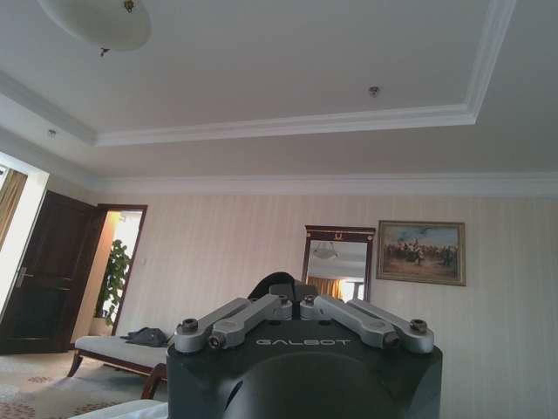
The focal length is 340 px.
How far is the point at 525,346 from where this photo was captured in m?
2.818

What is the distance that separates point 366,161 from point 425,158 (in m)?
0.540

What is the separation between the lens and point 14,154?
13.069ft

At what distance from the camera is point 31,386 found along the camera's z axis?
2.949 m

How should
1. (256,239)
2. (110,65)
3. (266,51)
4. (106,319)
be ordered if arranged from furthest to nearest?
(106,319) > (256,239) > (110,65) > (266,51)

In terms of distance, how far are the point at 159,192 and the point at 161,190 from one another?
0.044 m

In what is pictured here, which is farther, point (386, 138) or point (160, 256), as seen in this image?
point (160, 256)

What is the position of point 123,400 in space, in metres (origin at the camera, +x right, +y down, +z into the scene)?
(-1.308, 1.623, 2.912)

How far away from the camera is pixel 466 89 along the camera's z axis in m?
2.407

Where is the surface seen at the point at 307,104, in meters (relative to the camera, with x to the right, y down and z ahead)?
(0.265, -0.889, 2.823)

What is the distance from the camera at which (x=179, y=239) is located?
4.347 m

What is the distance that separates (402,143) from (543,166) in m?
1.301

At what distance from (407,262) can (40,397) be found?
338.6 centimetres

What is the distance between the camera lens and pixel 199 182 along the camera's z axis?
4.513 meters

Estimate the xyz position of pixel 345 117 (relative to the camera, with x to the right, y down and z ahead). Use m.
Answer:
(0.598, -0.801, 2.899)

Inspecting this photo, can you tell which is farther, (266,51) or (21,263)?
(21,263)

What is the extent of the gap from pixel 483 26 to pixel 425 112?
81.1 centimetres

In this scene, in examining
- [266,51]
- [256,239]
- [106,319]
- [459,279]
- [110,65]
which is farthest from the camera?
[106,319]

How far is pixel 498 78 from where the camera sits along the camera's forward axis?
2.105m

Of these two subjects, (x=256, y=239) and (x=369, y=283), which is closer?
(x=369, y=283)

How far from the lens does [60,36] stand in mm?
2426

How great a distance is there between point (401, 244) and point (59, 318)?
441.6cm

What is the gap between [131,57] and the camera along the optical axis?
2542mm
